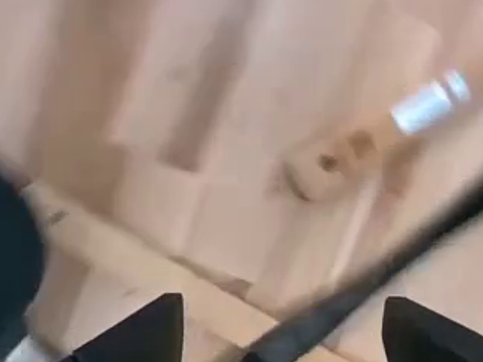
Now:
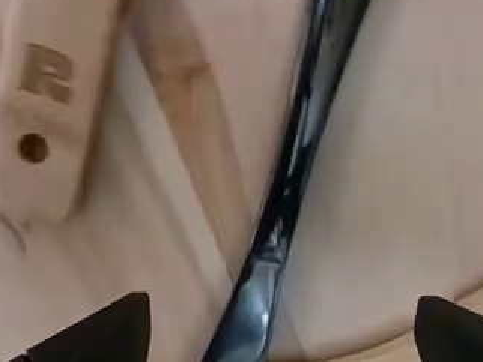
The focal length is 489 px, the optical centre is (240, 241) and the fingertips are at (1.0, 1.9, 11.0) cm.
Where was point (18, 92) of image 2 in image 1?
[346, 141]
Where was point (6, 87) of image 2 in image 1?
[342, 135]
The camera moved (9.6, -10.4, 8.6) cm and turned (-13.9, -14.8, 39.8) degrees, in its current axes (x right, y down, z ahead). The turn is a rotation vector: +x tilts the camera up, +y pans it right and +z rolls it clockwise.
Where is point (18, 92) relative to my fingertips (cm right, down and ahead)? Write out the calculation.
Match in image 1: (346, 141)
Lens distortion: small
With the camera's turn undone = (346, 141) rotated by (13.9, 14.8, -39.8) degrees = (343, -98)
Disparity in x = 343 − 18 = 325 px
Pixels from centre = 343 − 240 = 103 px
Depth = (focal length × move right − pixels from centre × move ahead) ÷ disparity = (489 × 9.6 − 103 × 8.6) ÷ 325 = (4694.4 − 885.8) ÷ 325 = 3808.6 ÷ 325 = 11.7 cm
Right of the camera = (x − centre x) × depth ÷ focal length = (18 − 240) × 11.7 ÷ 489 = -5.3 cm
Down from the camera = (y − centre y) × depth ÷ focal length = (92 − 241) × 11.7 ÷ 489 = -3.6 cm
From the fingertips = (right, down, depth) − fingertips = (-5.3, -3.6, 11.7) − (1.0, 1.9, 11.0) = (-6.3, -5.5, 0.7) cm
Between the fingers? no
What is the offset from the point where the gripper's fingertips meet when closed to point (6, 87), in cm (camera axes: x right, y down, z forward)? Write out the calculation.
Match in image 1: (342, 135)
Lens distortion: small
With the camera's turn undone = (342, 135) rotated by (13.9, 14.8, -39.8) degrees = (335, -100)
Disparity in x = 335 − 6 = 329 px
Pixels from centre = 335 − 240 = 95 px
Depth = (focal length × move right − pixels from centre × move ahead) ÷ disparity = (489 × 9.6 − 95 × 8.6) ÷ 329 = (4694.4 − 817) ÷ 329 = 3877.4 ÷ 329 = 11.8 cm
Right of the camera = (x − centre x) × depth ÷ focal length = (6 − 240) × 11.8 ÷ 489 = -5.6 cm
Down from the camera = (y − centre y) × depth ÷ focal length = (87 − 241) × 11.8 ÷ 489 = -3.7 cm
From the fingertips = (right, down, depth) − fingertips = (-5.6, -3.7, 11.8) − (1.0, 1.9, 11.0) = (-6.6, -5.6, 0.8) cm
Between the fingers? no
